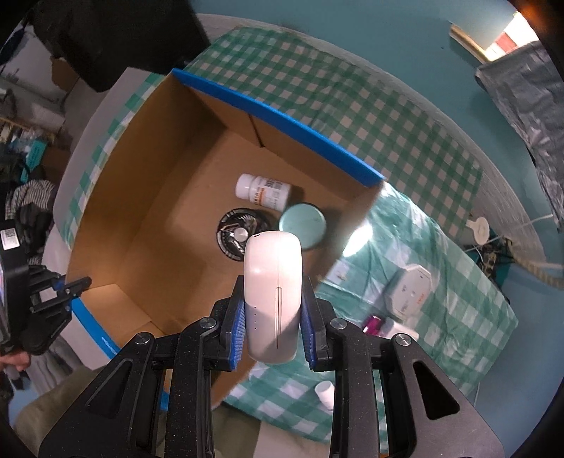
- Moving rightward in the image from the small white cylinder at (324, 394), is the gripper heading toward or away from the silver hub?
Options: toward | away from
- away from
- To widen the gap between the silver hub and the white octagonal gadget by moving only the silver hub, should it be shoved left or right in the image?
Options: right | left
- left
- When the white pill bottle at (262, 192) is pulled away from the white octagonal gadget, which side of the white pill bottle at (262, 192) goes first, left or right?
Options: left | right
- left
